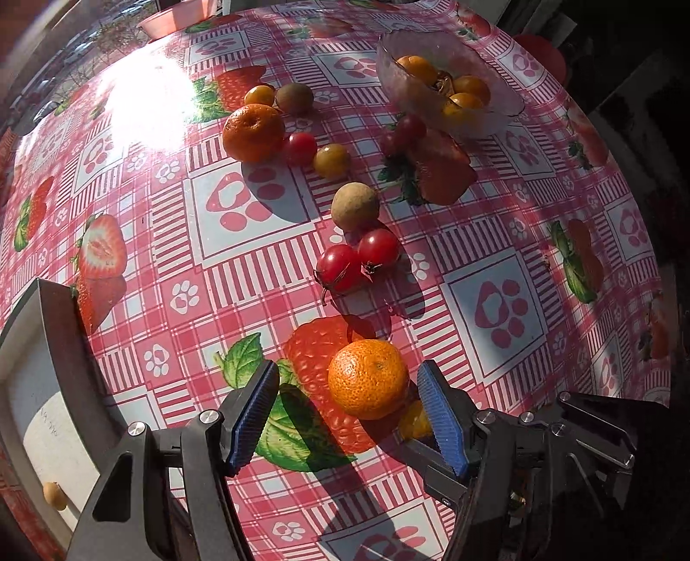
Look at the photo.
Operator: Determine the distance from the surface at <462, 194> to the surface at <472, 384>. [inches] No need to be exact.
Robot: 5 in
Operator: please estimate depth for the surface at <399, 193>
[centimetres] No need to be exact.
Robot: 16 cm
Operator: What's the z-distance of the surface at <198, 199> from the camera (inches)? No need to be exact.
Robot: 5 in
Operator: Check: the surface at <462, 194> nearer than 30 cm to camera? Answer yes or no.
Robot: yes
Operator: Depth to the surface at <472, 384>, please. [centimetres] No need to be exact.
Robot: 14 cm
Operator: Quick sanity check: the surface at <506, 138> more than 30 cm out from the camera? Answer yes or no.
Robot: no
